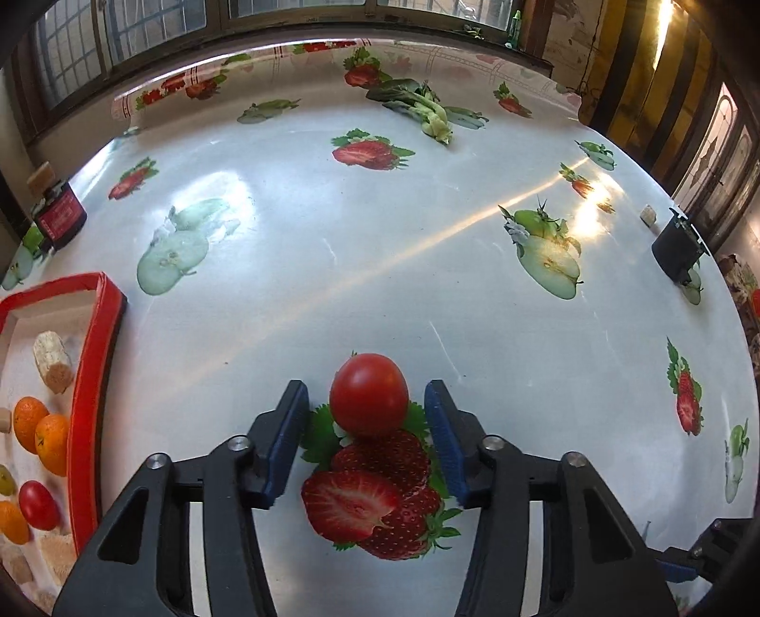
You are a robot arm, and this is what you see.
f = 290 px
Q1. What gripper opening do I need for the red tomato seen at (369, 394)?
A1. Maybe 3.0 cm.

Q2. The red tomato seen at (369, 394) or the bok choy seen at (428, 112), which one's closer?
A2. The red tomato sits closer.

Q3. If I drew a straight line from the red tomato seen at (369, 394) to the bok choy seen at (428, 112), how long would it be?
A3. It's about 30.7 cm.

